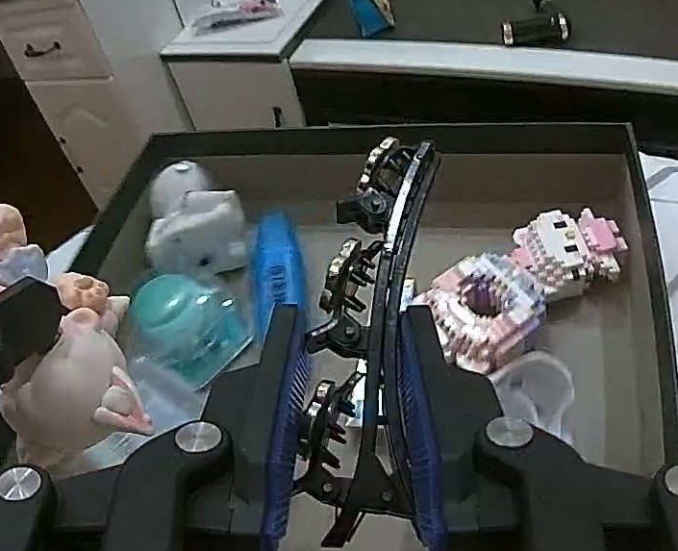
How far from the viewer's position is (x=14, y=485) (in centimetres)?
6.7

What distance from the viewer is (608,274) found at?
0.263 metres

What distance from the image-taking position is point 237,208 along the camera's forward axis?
1.019ft

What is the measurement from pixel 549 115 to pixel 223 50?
0.635 m

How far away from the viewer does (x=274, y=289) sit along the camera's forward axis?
299mm

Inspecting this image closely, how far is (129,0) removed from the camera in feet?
3.407

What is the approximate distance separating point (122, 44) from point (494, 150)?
0.989m

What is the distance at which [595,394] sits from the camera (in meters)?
0.243

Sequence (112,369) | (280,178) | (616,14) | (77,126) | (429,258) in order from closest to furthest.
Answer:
(112,369), (429,258), (280,178), (616,14), (77,126)

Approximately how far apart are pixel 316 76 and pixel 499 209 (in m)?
0.840

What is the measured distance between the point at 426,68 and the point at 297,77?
0.866 ft

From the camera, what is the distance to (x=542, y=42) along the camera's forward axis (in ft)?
3.103

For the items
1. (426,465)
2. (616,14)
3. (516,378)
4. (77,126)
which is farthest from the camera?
(77,126)

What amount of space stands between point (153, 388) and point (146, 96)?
104.8cm

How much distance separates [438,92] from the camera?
3.297 ft

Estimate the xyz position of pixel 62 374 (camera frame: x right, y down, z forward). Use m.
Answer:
(-0.073, 0.029, 0.145)

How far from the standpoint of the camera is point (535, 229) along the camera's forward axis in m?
0.276

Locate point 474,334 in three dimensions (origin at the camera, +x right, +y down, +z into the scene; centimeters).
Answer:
(5.7, 2.6, 24.8)

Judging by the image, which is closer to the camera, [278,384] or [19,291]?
[278,384]

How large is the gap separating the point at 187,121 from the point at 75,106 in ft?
0.858

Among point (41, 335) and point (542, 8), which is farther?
point (542, 8)

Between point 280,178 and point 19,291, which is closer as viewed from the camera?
point 19,291

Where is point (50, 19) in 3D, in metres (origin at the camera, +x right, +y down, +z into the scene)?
(-0.562, -0.470, 0.967)
